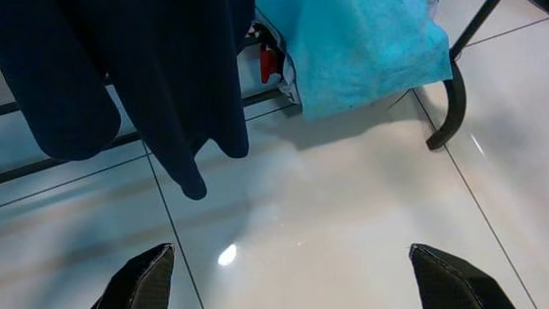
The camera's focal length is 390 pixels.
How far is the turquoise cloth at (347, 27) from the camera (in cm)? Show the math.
Physical size ≈ 24.7 cm
Edge pixels: (287, 46), (426, 3)
Size in pixels = √((426 − 287)² + (46 − 3)²) = 145 px
Depth = focal length × physical size / size in pixels = 390 × 24.7 / 145 = 66.4 cm
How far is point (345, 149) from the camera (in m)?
0.847
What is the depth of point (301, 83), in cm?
69.3
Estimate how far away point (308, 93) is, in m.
0.705
